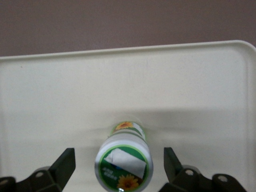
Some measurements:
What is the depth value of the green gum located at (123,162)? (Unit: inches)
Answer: 5.5 inches
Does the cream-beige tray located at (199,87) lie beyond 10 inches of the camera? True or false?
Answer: false
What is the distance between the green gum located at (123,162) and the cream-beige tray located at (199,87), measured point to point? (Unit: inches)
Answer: 5.9 inches
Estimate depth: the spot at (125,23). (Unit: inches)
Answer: 8.6 inches
